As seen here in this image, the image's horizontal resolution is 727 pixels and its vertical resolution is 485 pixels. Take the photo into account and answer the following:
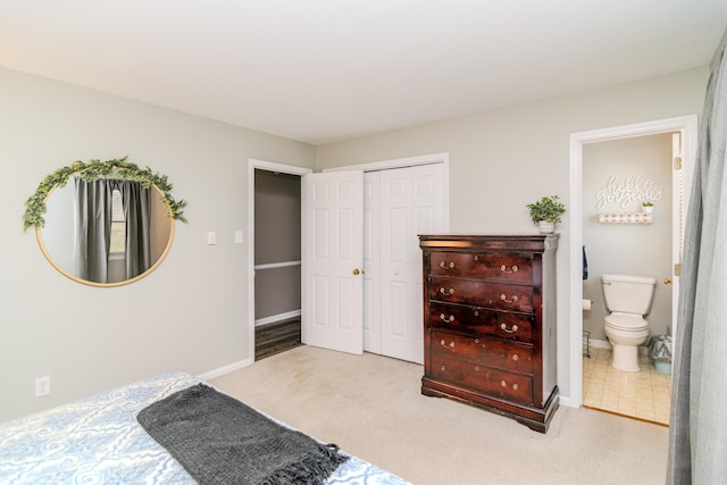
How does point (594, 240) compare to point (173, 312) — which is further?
point (594, 240)

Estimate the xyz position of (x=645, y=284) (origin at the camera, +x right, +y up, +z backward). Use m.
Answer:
(2.86, -0.43, -3.63)

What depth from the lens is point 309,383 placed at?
319cm

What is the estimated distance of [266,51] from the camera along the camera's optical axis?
82.4 inches

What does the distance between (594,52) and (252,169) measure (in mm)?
3009

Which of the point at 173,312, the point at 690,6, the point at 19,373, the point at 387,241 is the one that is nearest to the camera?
the point at 690,6

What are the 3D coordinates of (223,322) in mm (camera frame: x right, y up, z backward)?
(-1358, -770, -3465)

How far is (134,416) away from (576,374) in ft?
9.64

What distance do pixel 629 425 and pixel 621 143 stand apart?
278 cm

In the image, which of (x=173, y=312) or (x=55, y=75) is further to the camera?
(x=173, y=312)

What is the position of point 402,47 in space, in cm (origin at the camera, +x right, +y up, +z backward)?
(22, 112, -205)

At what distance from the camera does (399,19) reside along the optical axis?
1.79 metres

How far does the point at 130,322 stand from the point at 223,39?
222 centimetres

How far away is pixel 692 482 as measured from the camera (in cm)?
109

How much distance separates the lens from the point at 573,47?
81.3 inches

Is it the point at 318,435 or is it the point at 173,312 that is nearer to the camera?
the point at 318,435

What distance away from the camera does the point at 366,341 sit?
4.04 metres

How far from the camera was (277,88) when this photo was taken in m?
2.62

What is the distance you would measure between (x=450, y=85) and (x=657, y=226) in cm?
278

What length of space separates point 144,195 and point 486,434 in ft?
10.2

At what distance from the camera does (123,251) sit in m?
2.78

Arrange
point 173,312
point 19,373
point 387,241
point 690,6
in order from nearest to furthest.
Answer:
point 690,6
point 19,373
point 173,312
point 387,241

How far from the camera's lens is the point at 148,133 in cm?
291
